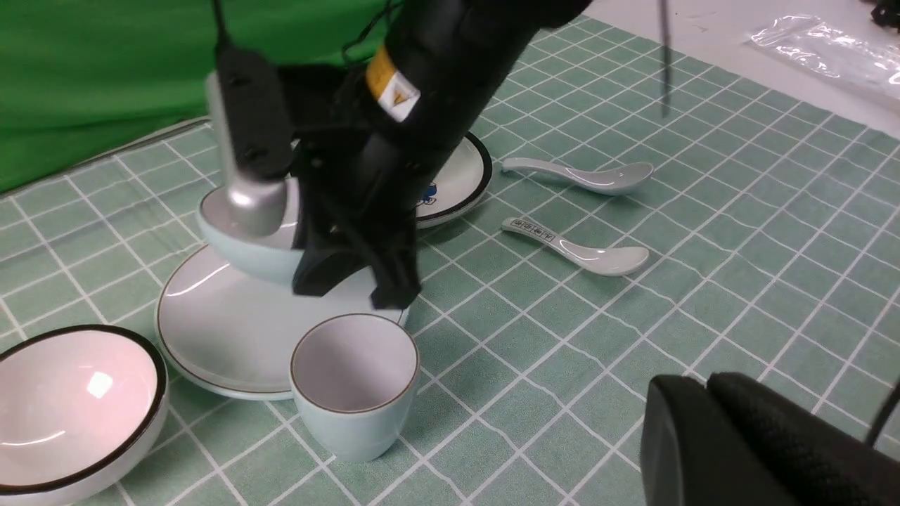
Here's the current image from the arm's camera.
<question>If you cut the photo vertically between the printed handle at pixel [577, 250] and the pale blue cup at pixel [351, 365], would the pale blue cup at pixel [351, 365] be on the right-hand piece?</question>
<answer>no</answer>
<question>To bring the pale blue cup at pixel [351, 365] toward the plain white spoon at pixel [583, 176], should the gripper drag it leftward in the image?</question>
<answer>no</answer>
